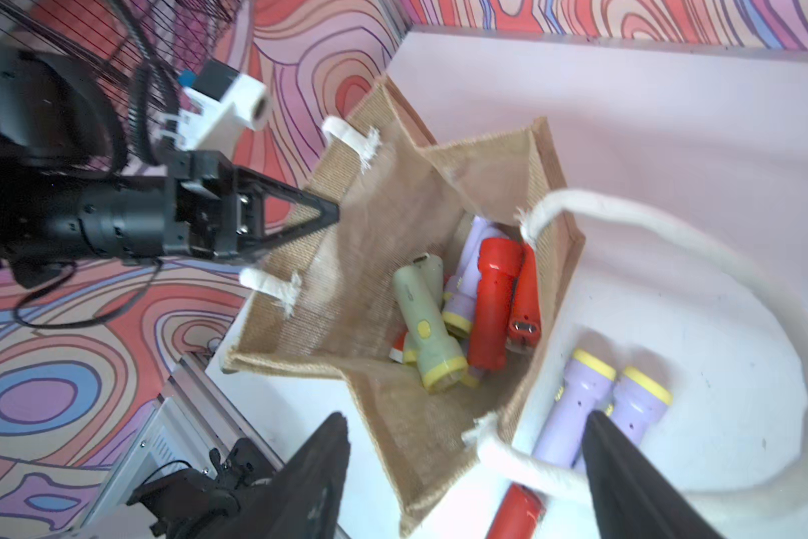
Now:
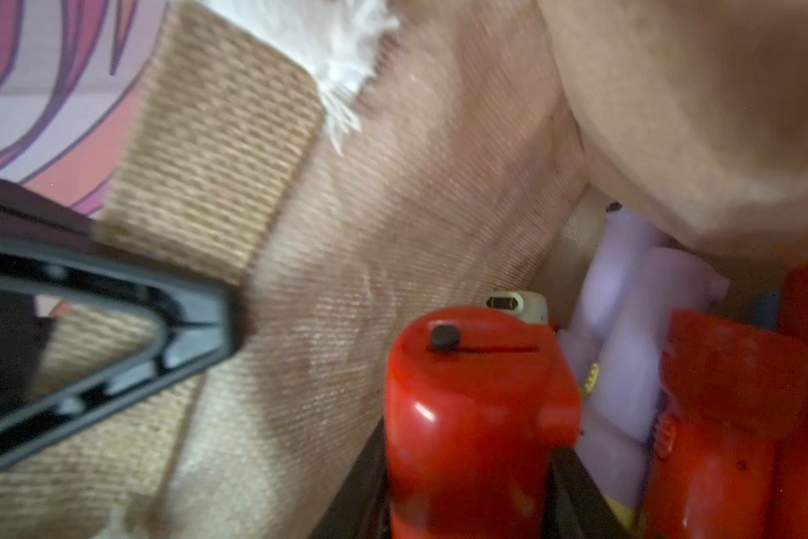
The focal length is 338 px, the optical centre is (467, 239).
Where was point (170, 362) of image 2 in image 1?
[319, 225]
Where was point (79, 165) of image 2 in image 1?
hidden
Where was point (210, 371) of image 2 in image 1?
[328, 228]
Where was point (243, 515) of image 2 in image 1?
[323, 294]
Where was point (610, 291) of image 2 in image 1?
[469, 251]
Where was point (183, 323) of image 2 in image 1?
[324, 214]
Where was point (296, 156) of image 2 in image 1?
[352, 174]
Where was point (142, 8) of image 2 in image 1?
hidden
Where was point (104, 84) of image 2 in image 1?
hidden
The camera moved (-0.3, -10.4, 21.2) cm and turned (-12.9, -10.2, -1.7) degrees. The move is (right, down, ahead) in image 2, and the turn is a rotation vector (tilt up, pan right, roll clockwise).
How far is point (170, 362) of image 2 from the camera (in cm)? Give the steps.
Match in image 1: (319, 225)
Lens distortion: small
Without the rotation = (319, 225) rotated by (12.9, 10.2, 1.7) degrees = (384, 146)
Disparity in y = 146 - 362 = -216 px
Pixels from centre = 146 - 239 = -93 px
Depth = (focal length × move down - pixels from centre × move ahead) / disparity = (338 × (-10.4) - (-93) × 21.2) / (-216) = (-3515.2 - (-1971.6)) / (-216) = -1543.6 / (-216) = 7.1 cm
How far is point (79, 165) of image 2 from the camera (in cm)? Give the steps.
Match in image 1: hidden, so can't triangulate
Depth ≈ 32.1 cm
